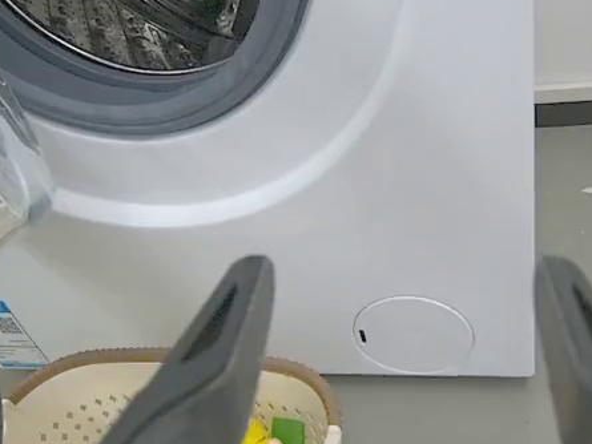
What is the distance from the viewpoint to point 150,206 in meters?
0.59

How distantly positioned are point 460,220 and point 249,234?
0.584 ft

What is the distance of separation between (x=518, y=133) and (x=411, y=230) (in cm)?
12.0

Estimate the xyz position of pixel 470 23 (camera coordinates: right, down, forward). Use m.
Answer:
(0.109, -0.125, 0.403)

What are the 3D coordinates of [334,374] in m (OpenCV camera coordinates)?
(0.039, 0.154, 0.660)

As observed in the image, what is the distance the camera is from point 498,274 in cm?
52.6

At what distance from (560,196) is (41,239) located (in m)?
0.63

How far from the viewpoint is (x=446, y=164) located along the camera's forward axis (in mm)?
471

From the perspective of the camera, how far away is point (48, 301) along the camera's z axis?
0.69 meters

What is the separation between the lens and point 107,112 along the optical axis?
0.54 m

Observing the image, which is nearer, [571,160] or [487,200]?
[487,200]

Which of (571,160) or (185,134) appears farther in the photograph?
(571,160)

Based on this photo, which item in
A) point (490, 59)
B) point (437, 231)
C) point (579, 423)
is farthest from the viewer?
point (437, 231)

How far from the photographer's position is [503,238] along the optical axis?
50.1 centimetres

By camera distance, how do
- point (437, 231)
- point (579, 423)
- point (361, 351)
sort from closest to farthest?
point (579, 423)
point (437, 231)
point (361, 351)

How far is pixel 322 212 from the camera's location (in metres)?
0.53

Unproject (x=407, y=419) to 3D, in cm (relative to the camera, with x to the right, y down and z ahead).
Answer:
(11.1, 19.7, 63.9)

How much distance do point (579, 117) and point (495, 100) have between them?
0.60 m

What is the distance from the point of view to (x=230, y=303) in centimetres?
10.2

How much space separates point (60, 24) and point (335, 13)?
17.04 inches

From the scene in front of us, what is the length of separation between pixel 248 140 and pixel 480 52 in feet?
0.64

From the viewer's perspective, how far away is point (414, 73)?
434mm
